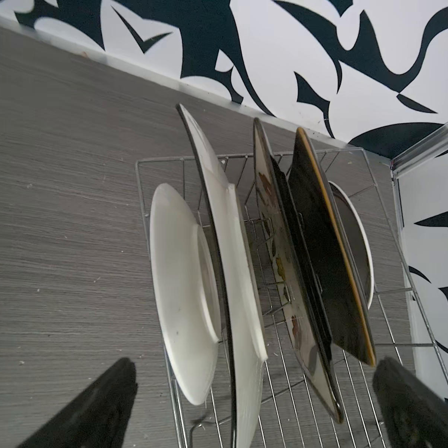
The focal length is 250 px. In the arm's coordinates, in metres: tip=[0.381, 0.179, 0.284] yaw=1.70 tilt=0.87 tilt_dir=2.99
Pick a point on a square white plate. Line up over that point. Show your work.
Square white plate: pixel (226, 232)
Where the gripper would land: (228, 357)
Offset right in the picture ≈ -0.003 m
Offset up in the picture ≈ 0.069 m
Picture right, in the arm's axes = (cos(yaw), sin(yaw)) = (cos(1.70), sin(1.70)) = (-0.129, 0.992)
Picture up, in the arm's axes = (-sin(yaw), cos(yaw)) = (-0.992, -0.129)
Move = offset right × picture right + offset up × picture up = -0.003 × (-0.129, 0.992) + 0.069 × (-0.992, -0.129) = (-0.068, -0.012) m
Target = tip + move = (0.381, 0.179) + (-0.068, -0.012) = (0.313, 0.167) m
Length of the move = √((-0.068)² + (-0.012)²) = 0.069 m
Lined up already (within 0.02 m)? 0.069 ≥ 0.02, so no
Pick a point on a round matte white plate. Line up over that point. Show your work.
Round matte white plate: pixel (179, 290)
Where the gripper would land: (228, 357)
Offset right in the picture ≈ -0.027 m
Offset up in the picture ≈ 0.039 m
Picture right, in the arm's axes = (cos(yaw), sin(yaw)) = (cos(1.70), sin(1.70)) = (-0.129, 0.992)
Picture up, in the arm's axes = (-sin(yaw), cos(yaw)) = (-0.992, -0.129)
Move = offset right × picture right + offset up × picture up = -0.027 × (-0.129, 0.992) + 0.039 × (-0.992, -0.129) = (-0.035, -0.032) m
Target = tip + move = (0.381, 0.179) + (-0.035, -0.032) = (0.346, 0.147) m
Length of the move = √((-0.035)² + (-0.032)²) = 0.047 m
Lined up already (within 0.02 m)? 0.047 ≥ 0.02, so no
